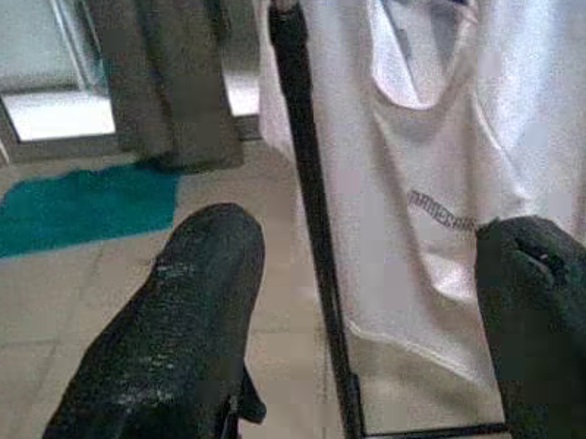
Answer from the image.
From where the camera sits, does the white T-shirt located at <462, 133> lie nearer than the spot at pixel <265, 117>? yes
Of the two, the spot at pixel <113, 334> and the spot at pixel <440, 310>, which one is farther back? the spot at pixel <440, 310>
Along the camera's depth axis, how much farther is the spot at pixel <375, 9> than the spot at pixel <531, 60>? 7.1 cm
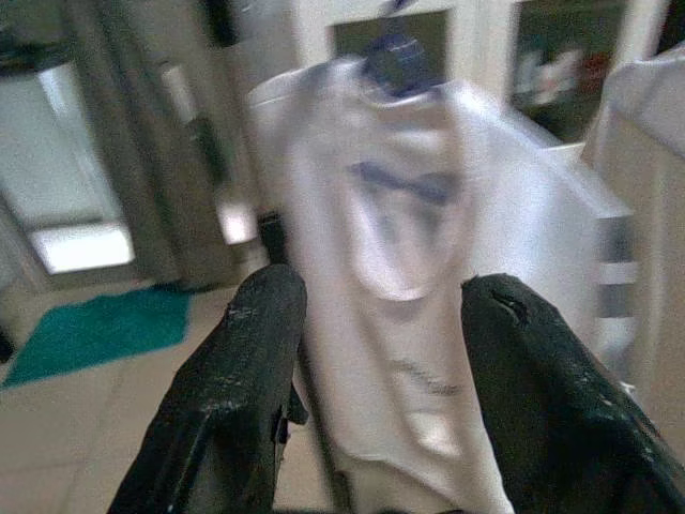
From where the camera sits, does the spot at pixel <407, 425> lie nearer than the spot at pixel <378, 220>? no
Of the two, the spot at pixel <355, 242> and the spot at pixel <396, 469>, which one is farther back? the spot at pixel <396, 469>
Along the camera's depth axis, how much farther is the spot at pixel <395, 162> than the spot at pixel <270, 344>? 24.8 cm
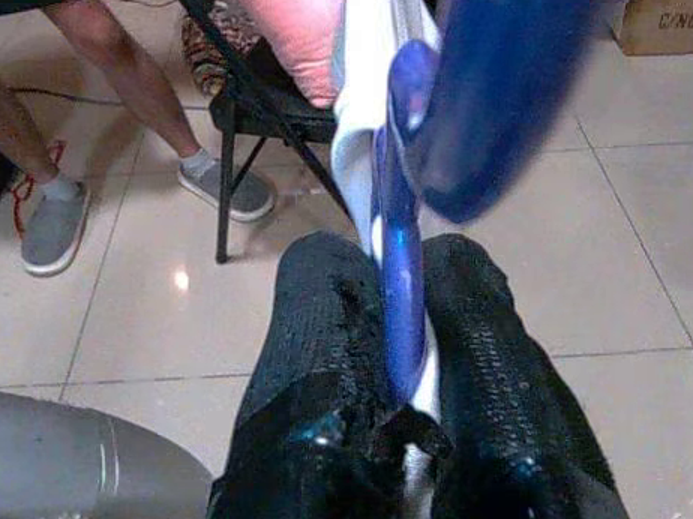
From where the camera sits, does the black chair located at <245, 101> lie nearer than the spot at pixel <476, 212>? no
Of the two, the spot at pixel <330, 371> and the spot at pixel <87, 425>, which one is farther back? the spot at pixel <87, 425>
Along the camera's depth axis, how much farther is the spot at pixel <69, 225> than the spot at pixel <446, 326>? 126.2 cm
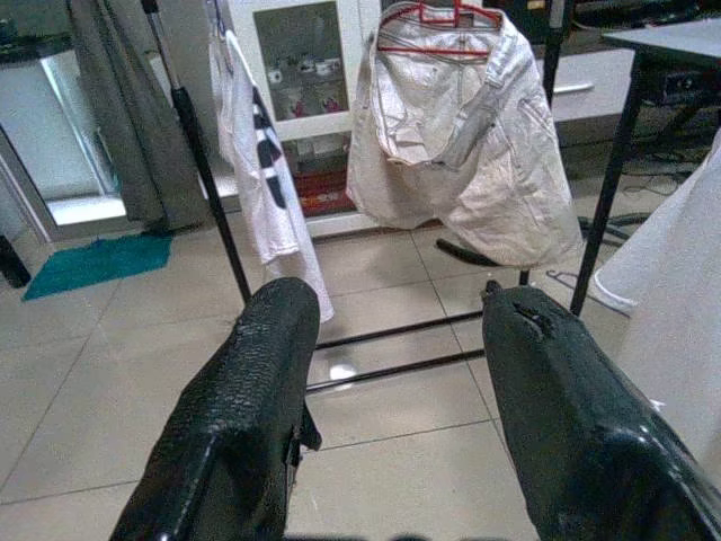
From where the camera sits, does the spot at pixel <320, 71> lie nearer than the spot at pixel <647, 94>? no
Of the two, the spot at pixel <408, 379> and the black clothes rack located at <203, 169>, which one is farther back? the spot at pixel <408, 379>
